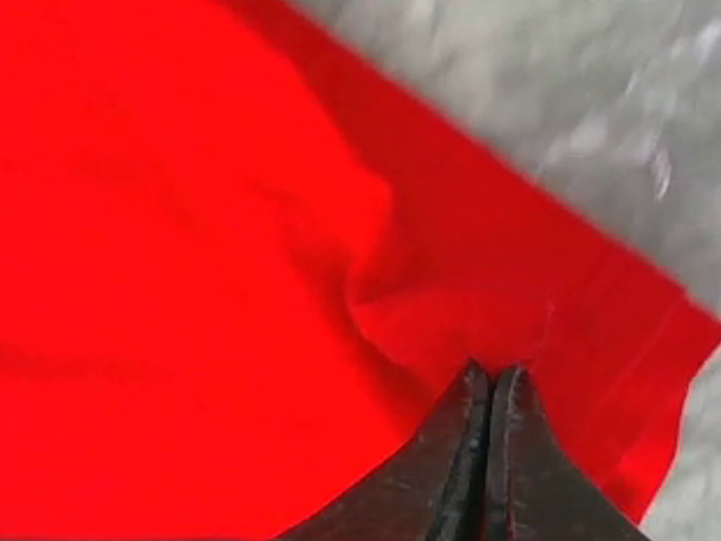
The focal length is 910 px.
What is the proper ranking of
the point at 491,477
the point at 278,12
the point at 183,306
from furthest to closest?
1. the point at 183,306
2. the point at 278,12
3. the point at 491,477

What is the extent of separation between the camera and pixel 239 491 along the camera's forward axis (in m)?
0.227

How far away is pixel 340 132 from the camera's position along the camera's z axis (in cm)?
19.6

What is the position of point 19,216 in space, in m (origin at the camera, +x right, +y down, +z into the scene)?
(-0.071, -0.012, 0.208)

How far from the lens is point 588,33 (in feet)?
0.643

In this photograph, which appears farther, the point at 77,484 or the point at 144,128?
the point at 77,484

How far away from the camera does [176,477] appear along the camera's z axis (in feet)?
0.741

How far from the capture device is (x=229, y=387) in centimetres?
21.9

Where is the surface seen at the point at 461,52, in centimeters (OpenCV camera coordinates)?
(2.2, -4.8, 19.8)

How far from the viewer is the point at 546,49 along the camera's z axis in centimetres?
19.7

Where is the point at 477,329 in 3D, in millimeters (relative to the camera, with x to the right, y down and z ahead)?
(26, 13, 205)

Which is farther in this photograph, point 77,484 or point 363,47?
point 77,484

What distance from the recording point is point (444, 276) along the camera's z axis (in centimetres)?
20.6

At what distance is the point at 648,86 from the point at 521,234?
0.044 meters

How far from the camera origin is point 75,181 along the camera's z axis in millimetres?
206

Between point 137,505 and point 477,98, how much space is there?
0.411 ft

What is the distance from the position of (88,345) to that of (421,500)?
14.2cm

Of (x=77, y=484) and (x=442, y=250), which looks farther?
(x=77, y=484)

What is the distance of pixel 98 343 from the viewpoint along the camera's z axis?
0.216 m

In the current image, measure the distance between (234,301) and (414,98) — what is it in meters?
0.061

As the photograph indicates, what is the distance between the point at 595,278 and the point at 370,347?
55 millimetres

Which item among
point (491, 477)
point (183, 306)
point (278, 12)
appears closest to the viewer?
point (491, 477)
